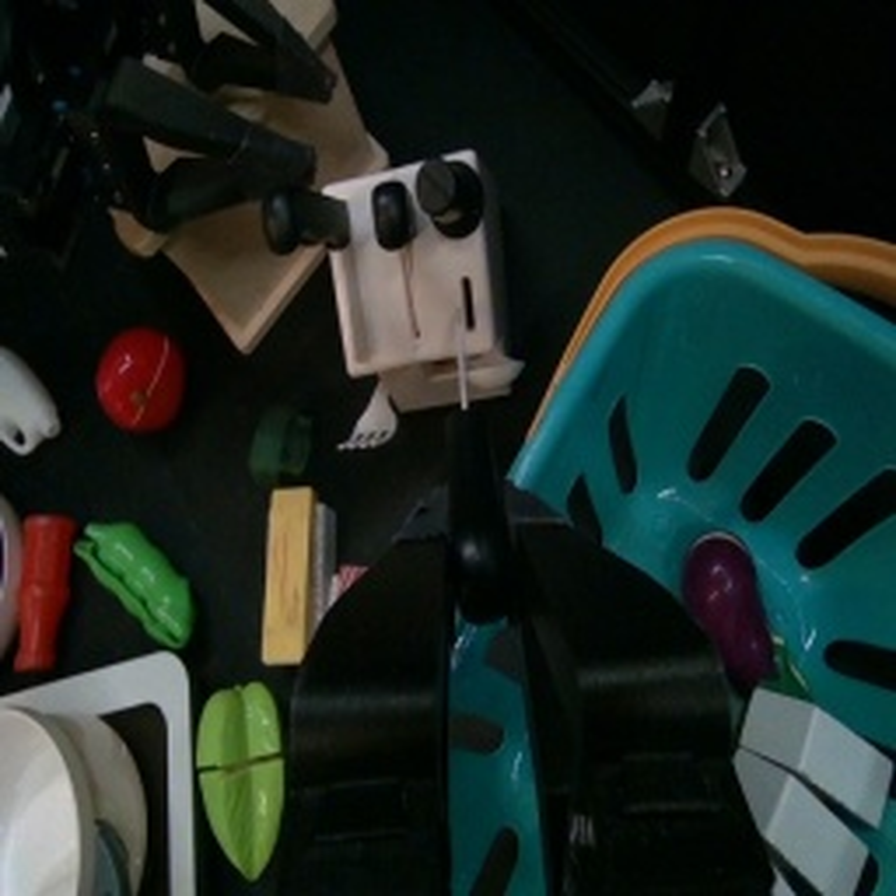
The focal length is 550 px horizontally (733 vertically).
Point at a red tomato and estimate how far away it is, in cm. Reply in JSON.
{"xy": [141, 379], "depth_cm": 34.7}
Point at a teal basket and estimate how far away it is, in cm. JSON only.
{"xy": [736, 456], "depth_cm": 27.6}
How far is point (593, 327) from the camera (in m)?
0.208
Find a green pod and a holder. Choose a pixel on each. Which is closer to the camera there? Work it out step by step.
Green pod: pixel (124, 579), depth ≈ 33.7 cm
Holder: pixel (414, 299), depth ≈ 23.9 cm
Depths: 23.9 < 33.7
Closer: holder
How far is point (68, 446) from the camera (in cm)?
39.2
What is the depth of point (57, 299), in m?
0.429
